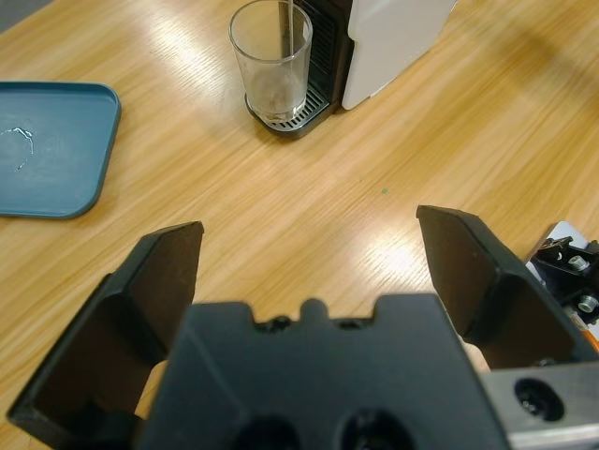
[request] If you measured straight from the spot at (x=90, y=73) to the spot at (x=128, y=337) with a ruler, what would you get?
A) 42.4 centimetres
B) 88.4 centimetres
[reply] A
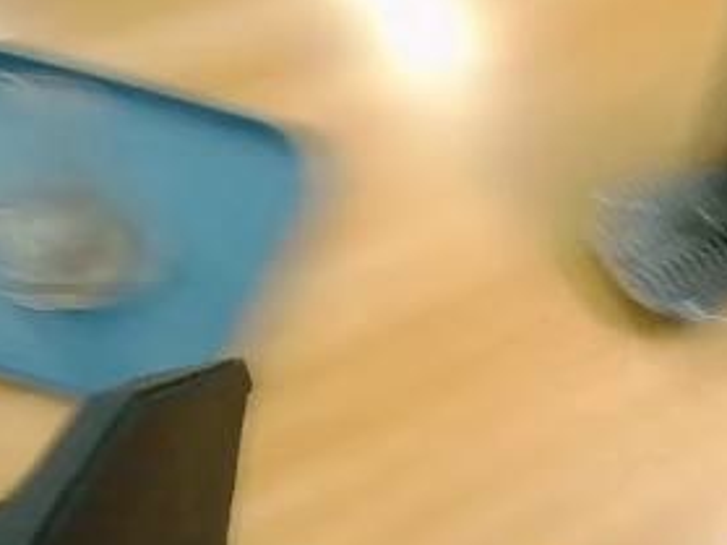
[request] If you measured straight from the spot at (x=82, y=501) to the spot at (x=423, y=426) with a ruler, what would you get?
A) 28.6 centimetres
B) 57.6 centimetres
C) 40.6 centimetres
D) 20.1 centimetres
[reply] A
